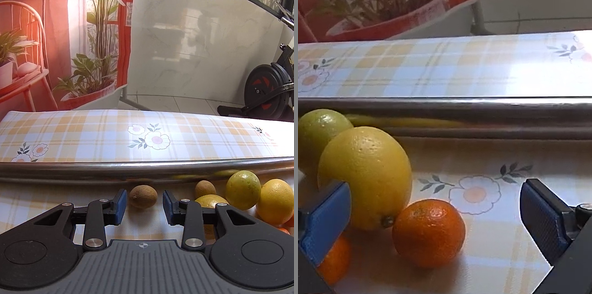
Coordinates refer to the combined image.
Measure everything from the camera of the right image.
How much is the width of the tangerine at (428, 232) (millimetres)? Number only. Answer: 36
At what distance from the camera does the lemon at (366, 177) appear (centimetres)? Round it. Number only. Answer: 20
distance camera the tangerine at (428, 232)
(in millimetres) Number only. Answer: 187
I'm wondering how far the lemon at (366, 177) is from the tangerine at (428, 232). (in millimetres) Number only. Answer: 43
